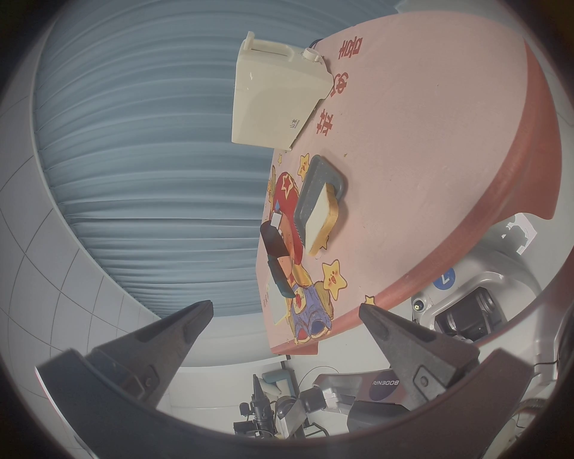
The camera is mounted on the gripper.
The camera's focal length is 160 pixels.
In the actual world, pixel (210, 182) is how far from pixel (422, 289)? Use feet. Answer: around 4.0 ft
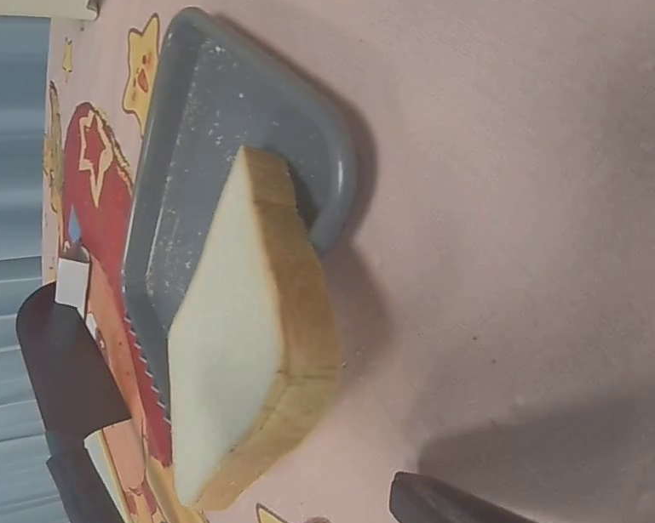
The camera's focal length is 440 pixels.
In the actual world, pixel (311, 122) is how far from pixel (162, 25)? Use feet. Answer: around 0.4 ft
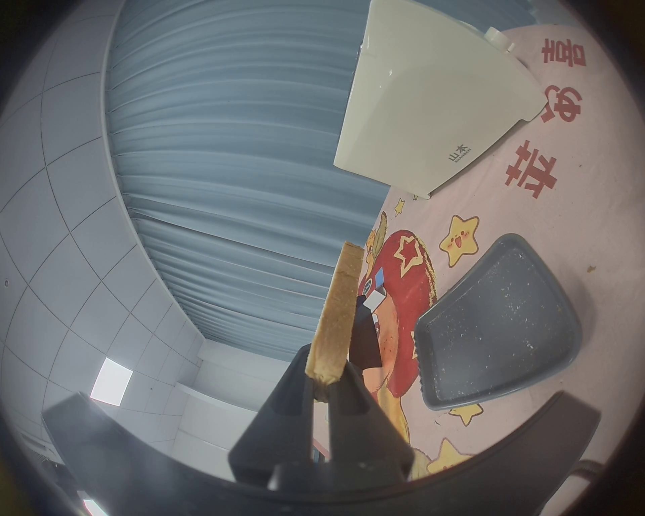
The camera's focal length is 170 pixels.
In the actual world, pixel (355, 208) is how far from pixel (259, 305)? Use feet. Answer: around 4.7 ft
